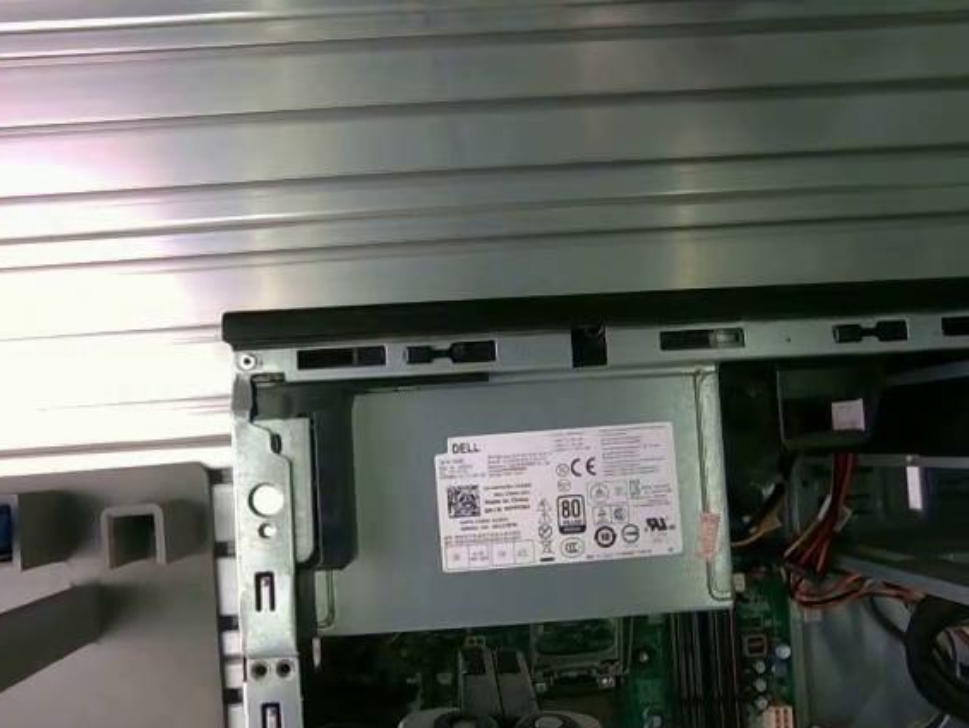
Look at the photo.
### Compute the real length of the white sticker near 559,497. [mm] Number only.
77

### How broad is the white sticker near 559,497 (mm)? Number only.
41

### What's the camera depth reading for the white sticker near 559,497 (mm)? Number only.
217

